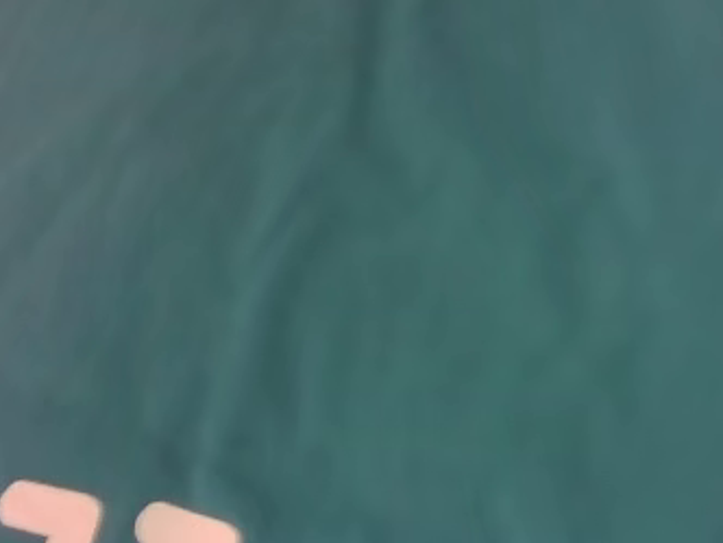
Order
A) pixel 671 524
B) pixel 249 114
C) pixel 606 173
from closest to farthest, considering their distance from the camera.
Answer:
pixel 671 524, pixel 606 173, pixel 249 114

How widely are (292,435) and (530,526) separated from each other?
68mm

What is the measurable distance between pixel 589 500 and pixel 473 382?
43 mm

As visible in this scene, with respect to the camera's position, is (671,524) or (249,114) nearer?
(671,524)

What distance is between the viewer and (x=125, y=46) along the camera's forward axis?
413 millimetres

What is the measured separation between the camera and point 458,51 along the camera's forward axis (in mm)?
370

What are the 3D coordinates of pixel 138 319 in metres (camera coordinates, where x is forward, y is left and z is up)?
(0.366, 0.060, -0.013)

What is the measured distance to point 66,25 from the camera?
42.6 centimetres

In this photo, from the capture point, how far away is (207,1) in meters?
0.410

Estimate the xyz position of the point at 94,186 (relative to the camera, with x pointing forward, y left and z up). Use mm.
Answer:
(392, 76, 24)

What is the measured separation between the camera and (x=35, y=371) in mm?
370

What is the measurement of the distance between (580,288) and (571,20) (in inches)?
3.21

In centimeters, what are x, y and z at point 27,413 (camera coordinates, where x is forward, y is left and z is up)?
(36.5, 9.0, -3.9)

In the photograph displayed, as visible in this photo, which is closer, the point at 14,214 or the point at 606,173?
the point at 606,173

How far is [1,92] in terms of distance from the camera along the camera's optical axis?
1.386 ft

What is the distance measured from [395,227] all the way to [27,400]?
111 millimetres

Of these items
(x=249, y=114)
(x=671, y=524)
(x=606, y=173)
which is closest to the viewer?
(x=671, y=524)

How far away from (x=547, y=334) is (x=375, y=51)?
0.347 ft

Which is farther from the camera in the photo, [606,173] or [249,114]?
[249,114]

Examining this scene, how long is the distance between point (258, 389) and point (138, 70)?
0.384ft

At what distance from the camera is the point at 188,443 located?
1.124 feet

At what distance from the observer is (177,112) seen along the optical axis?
1.294 feet

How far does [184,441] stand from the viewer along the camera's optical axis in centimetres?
34.3
